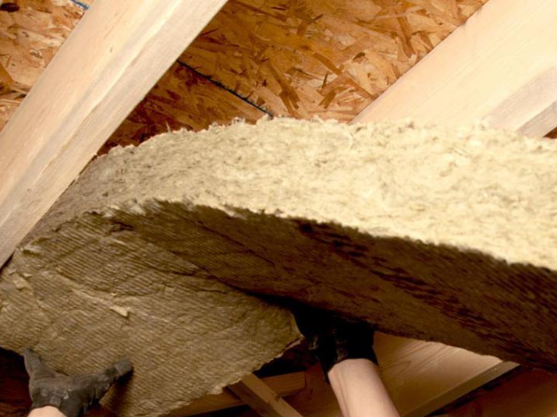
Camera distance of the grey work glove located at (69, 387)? approx. 1.97 m
